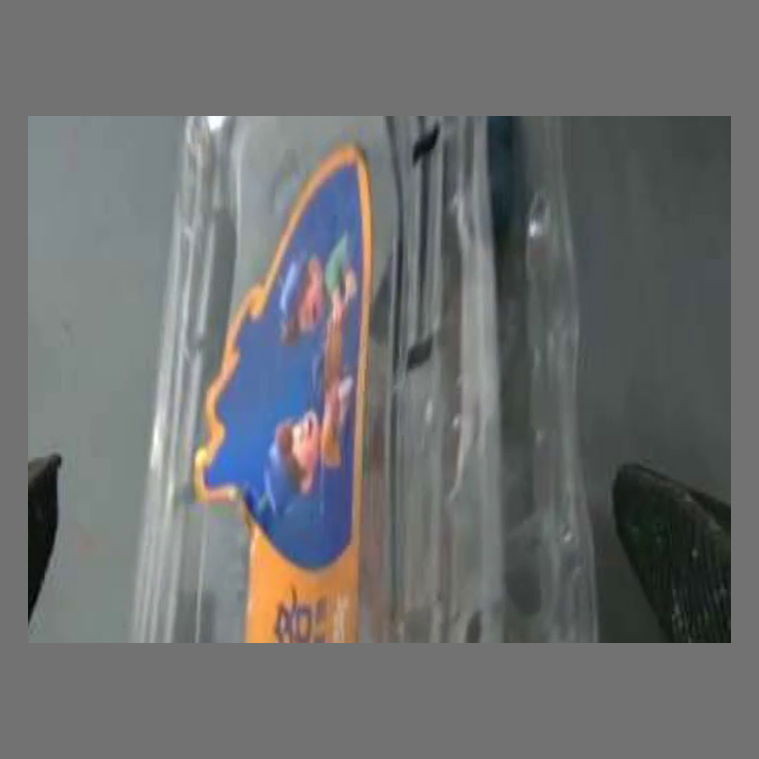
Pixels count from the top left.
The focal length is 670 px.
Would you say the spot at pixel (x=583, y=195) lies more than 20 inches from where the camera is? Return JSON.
{"estimate": false}

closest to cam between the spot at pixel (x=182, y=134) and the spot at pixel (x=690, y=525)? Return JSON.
{"estimate": "spot at pixel (x=690, y=525)"}

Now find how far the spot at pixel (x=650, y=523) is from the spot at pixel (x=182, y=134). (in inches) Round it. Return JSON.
{"estimate_in": 9}

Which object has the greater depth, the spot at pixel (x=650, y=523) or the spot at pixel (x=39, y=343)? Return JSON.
{"estimate": "spot at pixel (x=39, y=343)"}

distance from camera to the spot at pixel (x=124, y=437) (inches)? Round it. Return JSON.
{"estimate_in": 9}

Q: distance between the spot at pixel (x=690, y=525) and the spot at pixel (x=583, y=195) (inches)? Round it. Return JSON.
{"estimate_in": 4}

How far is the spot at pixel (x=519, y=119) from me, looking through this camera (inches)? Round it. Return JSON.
{"estimate_in": 8}

